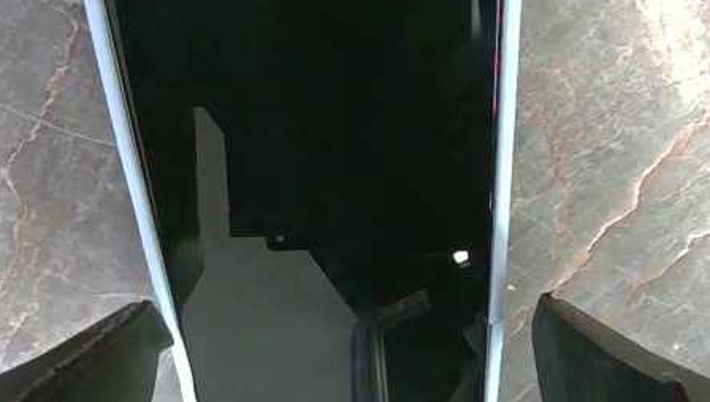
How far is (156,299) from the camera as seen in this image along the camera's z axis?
0.530ft

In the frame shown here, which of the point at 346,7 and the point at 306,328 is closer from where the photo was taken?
the point at 346,7

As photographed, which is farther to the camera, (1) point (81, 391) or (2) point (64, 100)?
(2) point (64, 100)

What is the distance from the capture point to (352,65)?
0.425ft

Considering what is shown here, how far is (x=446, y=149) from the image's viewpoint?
0.455 feet

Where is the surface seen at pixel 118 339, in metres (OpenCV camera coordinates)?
(-0.041, 0.024, 0.119)

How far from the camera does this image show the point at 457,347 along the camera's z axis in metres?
0.163

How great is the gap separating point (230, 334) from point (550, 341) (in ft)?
0.231

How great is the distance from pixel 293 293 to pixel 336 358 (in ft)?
0.069

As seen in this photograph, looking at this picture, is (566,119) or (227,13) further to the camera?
(566,119)

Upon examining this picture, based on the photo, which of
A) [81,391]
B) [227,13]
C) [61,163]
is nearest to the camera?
[81,391]

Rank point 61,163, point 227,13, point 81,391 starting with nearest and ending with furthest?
point 81,391
point 227,13
point 61,163

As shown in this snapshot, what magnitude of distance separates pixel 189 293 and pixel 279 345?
0.080ft

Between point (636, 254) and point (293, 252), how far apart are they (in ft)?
0.271

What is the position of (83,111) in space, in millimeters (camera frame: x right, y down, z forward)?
(-55, -18, 140)

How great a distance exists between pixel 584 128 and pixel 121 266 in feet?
0.355

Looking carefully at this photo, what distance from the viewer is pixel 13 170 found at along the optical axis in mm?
145

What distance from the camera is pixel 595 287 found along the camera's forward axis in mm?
168

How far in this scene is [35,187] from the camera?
0.482 ft

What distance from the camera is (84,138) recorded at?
14.2 cm

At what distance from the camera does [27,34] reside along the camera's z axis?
0.132 metres

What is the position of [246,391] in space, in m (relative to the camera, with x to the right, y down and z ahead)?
(-0.026, 0.046, 0.163)

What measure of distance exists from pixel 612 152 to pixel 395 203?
0.050m
